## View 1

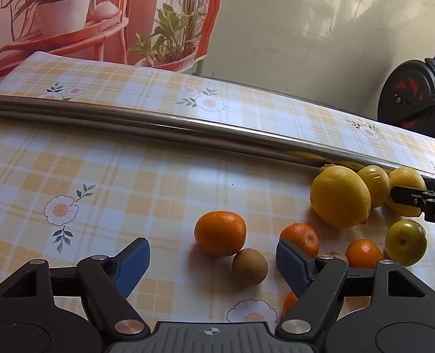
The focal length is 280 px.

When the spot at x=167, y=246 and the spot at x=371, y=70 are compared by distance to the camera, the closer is the spot at x=167, y=246.
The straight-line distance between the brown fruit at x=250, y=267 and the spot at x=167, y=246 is 66 millimeters.
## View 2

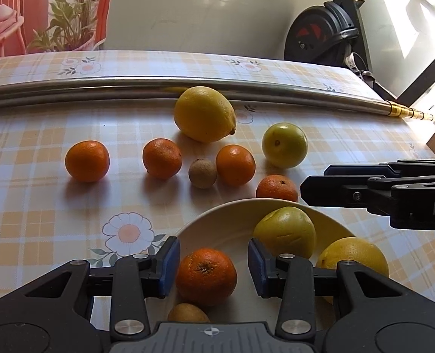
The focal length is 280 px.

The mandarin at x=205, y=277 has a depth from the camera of 154 millimeters.
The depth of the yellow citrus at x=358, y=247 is 176 millimeters.
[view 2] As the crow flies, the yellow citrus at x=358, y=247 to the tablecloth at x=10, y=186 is 285 millimeters.
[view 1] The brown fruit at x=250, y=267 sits 195 millimeters from the camera.
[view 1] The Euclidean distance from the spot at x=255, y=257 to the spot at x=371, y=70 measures 1507 millimeters.
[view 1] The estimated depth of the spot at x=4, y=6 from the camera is 335 millimeters.
